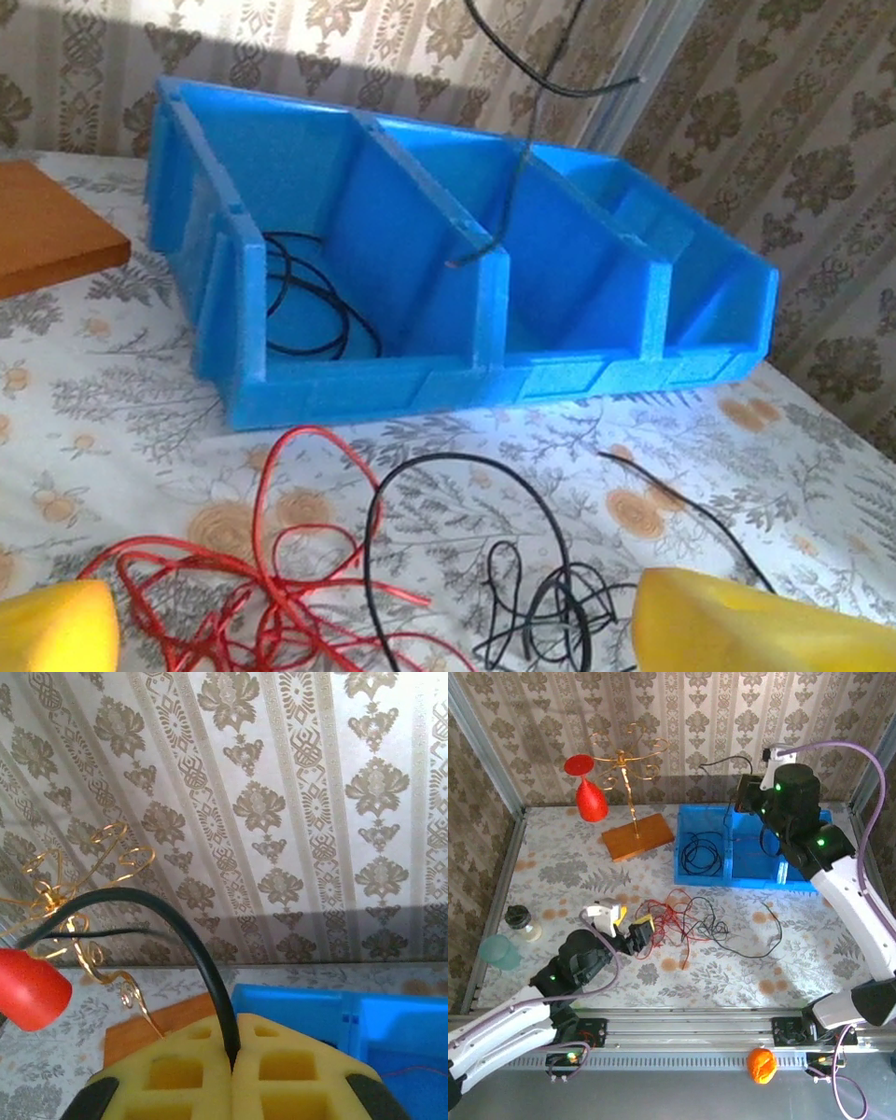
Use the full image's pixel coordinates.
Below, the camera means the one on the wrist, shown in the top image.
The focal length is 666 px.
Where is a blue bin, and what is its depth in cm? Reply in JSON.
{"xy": [322, 391], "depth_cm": 34.4}
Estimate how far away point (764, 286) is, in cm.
53.3
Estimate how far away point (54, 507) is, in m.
0.30
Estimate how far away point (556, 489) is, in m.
0.42
